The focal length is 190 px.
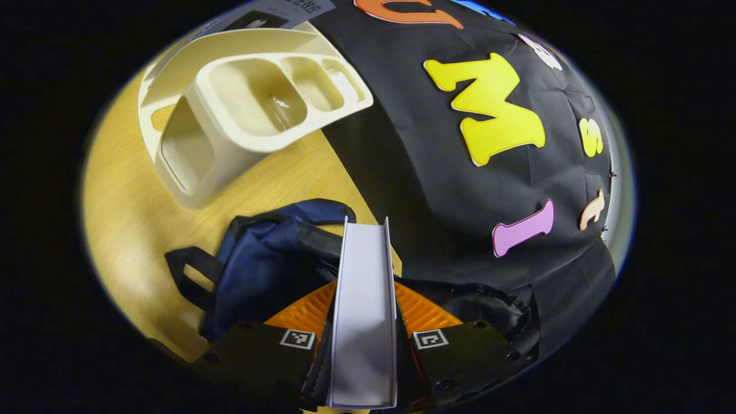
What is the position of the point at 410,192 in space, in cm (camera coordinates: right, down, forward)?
(11.7, -4.7, 49.9)

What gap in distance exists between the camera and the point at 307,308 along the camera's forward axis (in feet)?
0.307

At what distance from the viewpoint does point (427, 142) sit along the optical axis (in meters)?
0.420

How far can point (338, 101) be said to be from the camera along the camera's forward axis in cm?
20.3

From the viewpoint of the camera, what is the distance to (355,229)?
0.163m

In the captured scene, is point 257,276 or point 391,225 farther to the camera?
point 391,225

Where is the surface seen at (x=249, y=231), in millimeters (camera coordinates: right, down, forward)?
(-123, 28, 162)

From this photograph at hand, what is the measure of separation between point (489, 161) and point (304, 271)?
0.522m

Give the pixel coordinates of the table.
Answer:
(120,225)

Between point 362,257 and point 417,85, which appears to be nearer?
point 362,257

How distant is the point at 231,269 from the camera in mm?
134

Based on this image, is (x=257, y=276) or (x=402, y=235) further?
(x=402, y=235)

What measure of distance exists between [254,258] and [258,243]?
0.020 metres

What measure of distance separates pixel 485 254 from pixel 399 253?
322 millimetres

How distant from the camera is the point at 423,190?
48.7 cm

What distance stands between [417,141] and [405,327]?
44.2 centimetres

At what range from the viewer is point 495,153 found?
1.306 ft

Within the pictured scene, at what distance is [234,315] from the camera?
0.110 metres
